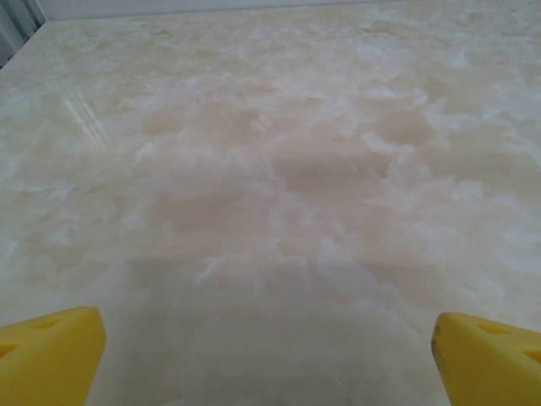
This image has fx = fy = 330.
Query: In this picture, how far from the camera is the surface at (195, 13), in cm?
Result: In this image, the depth of the surface at (195, 13) is roughly 36.6 cm.
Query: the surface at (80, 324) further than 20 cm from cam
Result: No
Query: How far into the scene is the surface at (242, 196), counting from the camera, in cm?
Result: The range from the camera to the surface at (242, 196) is 20.0 cm.
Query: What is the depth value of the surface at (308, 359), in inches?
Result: The surface at (308, 359) appears at a camera distance of 5.6 in.
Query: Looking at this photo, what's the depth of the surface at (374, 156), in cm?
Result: The surface at (374, 156) has a depth from the camera of 21.2 cm.
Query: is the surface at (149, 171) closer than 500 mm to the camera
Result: Yes
